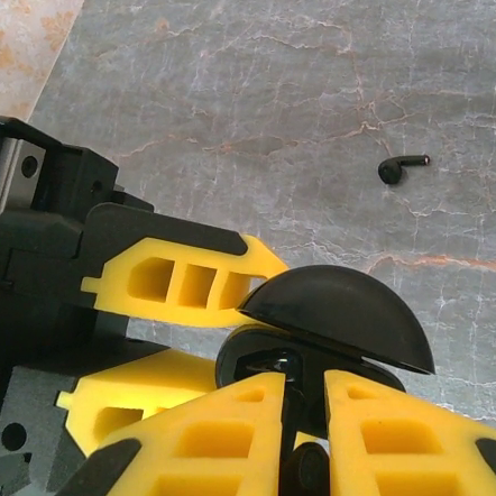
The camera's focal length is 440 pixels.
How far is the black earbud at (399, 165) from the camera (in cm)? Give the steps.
Physical size ≈ 2.8 cm
Endpoints: (380, 178), (417, 155)
Apparent size = √((417 − 380)² + (178 − 155)²) = 44 px
Depth = focal length × physical size / apparent size = 440 × 2.8 / 44 = 28.0 cm
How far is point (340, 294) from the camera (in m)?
0.09
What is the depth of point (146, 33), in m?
0.46
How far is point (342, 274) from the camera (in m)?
0.10
